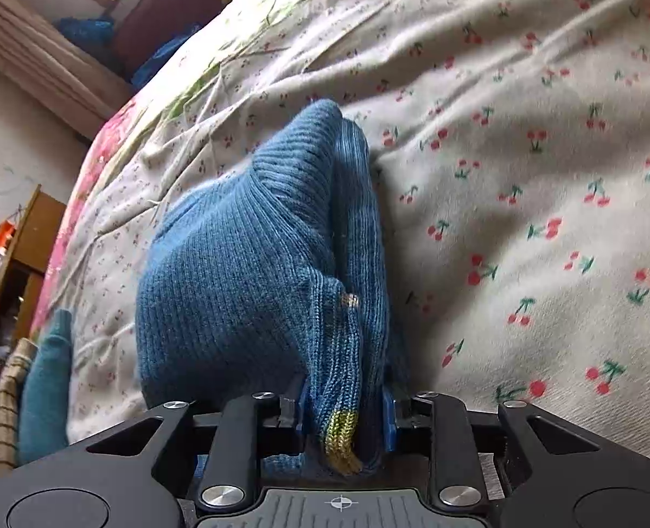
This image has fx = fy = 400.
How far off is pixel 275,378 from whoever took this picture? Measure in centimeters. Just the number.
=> 16.8
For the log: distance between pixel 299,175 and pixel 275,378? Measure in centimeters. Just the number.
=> 9.1
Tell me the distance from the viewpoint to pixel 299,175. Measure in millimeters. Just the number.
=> 183
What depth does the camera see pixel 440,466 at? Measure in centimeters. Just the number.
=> 6.3
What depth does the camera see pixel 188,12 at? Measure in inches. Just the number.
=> 70.1
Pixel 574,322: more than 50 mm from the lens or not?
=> Yes
